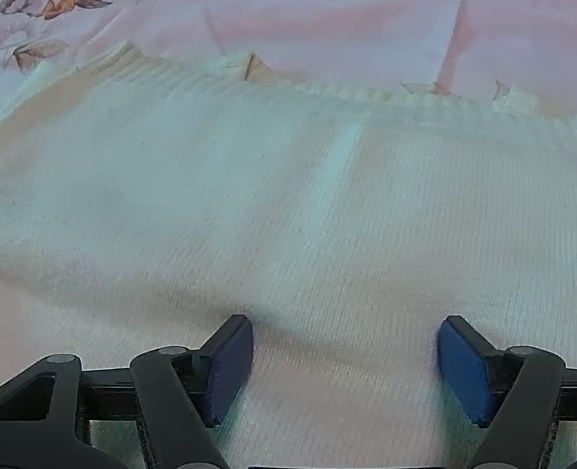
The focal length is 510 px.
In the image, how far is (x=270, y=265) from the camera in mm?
183

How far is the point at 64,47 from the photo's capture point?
1.066 feet

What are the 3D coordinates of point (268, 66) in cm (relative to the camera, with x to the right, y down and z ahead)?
(-1.3, -9.8, 28.8)

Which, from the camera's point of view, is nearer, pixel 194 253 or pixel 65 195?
pixel 194 253

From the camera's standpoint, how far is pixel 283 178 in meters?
0.217

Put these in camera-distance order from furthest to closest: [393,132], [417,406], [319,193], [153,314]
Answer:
[393,132], [319,193], [153,314], [417,406]

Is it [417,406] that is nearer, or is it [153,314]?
[417,406]

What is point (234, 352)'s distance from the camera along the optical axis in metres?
0.120

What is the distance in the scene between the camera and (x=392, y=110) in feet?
0.809

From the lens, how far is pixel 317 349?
0.518 feet

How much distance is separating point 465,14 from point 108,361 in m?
0.316

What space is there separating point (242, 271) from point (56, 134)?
5.52 inches

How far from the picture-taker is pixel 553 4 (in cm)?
33.7

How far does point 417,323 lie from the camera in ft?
0.528

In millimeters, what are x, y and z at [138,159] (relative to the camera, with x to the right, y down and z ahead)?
(-72, -35, 232)

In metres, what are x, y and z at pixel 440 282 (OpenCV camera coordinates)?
(0.053, 0.017, 0.171)

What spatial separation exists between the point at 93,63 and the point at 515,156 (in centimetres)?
25.7

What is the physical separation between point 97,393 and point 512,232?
159 mm

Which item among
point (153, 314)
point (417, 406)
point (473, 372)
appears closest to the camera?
point (473, 372)

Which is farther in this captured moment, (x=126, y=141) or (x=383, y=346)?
(x=126, y=141)

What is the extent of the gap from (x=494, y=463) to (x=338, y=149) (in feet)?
0.598

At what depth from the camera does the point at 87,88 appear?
0.277 metres

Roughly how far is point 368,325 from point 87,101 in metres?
0.203
